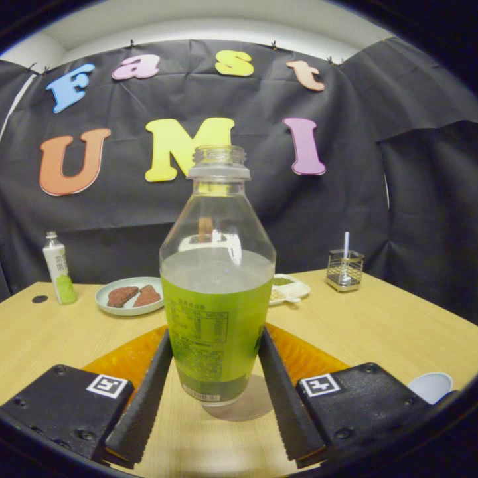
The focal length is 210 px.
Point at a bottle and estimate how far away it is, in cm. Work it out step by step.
Location: (216, 253)
Edge pixels: (160, 275), (273, 275)
Apparent size = 273 − 160 = 113 px
Real size ≈ 5.7 cm
Depth = focal length × real size ÷ apparent size = 210 × 5.7 ÷ 113 = 10.6 cm
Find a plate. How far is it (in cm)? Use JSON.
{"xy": [124, 311], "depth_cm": 39.7}
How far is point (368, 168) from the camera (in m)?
0.742
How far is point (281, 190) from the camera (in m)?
0.736
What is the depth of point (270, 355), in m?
0.103
